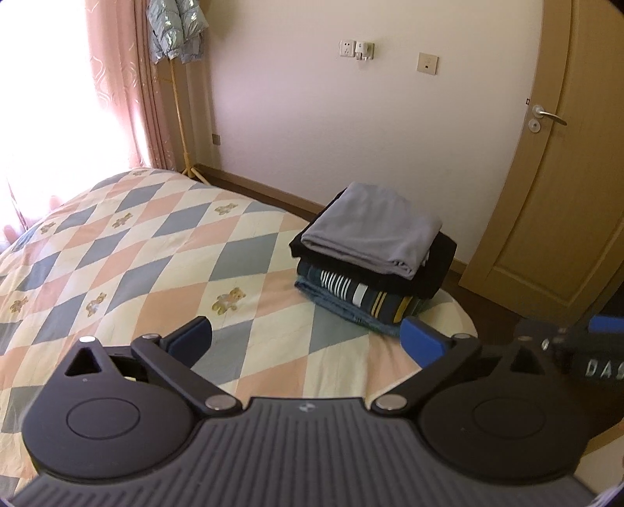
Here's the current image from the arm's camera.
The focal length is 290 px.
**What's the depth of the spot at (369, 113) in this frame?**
52.2 inches

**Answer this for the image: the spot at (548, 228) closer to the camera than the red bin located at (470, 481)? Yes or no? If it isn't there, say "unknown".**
unknown

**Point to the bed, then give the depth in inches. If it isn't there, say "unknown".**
(129, 250), 27.6 inches

